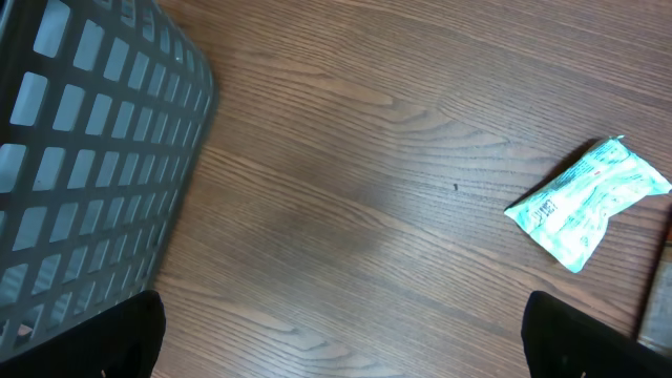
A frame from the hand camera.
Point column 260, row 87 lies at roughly 15.6 in from the camera.
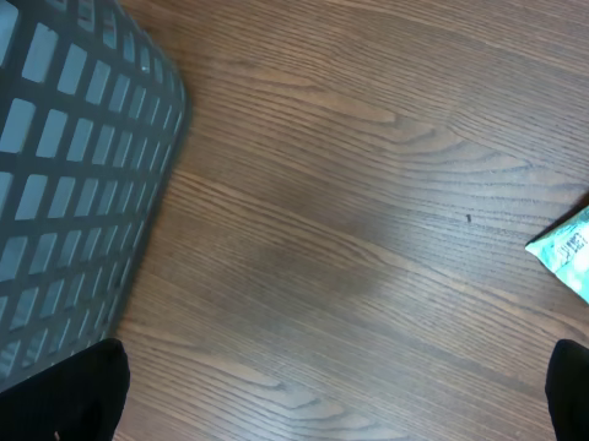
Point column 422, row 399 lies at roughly 14.6 in from the camera.
